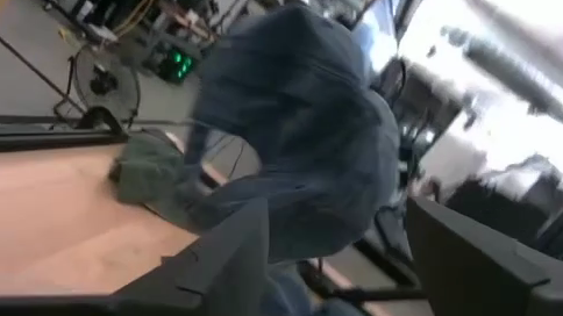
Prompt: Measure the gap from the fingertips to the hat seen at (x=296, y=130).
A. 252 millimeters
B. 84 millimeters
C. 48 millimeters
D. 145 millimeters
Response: D

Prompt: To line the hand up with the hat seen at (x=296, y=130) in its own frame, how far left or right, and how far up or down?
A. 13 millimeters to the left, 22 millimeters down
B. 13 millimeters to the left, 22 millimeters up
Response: A

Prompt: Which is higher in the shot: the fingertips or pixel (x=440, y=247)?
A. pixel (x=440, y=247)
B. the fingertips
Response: B

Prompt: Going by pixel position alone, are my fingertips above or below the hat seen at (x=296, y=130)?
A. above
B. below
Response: B

